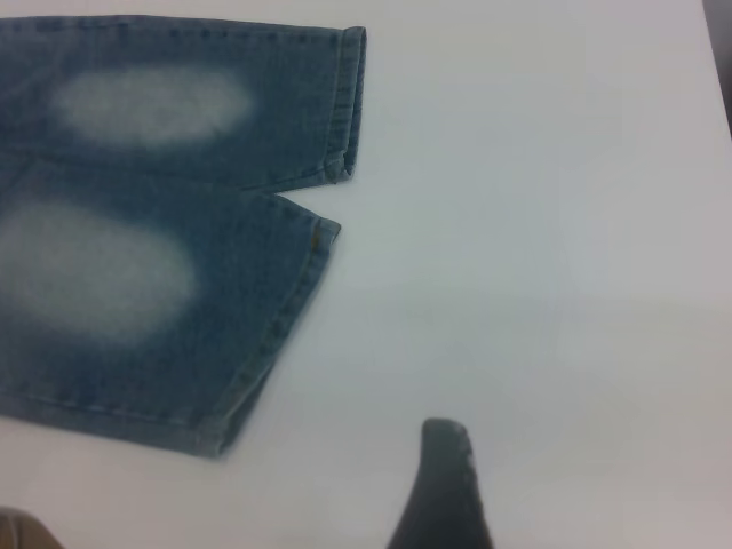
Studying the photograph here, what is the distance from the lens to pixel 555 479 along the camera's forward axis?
0.41 m

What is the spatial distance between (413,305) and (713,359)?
0.19 m

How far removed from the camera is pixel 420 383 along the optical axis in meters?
0.45

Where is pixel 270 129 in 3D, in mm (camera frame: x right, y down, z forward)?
(-74, -125, 576)

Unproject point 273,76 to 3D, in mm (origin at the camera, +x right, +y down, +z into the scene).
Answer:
(-75, -179, 610)

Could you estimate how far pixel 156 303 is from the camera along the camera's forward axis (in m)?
0.49

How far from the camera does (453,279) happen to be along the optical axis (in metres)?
0.49

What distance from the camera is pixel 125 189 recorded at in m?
0.55

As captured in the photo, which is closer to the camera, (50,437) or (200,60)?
(50,437)

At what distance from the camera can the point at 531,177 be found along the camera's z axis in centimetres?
53.3

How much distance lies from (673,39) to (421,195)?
274 millimetres

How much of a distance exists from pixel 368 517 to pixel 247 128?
33.1 centimetres

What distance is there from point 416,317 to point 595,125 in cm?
22.7

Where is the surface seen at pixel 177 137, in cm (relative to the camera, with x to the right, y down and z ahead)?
(-15.1, -11.8, 57.9)

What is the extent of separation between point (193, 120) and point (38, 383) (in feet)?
0.83

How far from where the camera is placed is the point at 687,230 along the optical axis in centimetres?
49.9

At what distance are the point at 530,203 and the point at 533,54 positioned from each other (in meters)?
0.17

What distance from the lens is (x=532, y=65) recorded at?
600 millimetres

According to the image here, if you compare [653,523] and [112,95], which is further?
[112,95]

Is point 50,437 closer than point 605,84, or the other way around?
point 50,437

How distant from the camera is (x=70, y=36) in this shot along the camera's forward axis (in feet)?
2.15
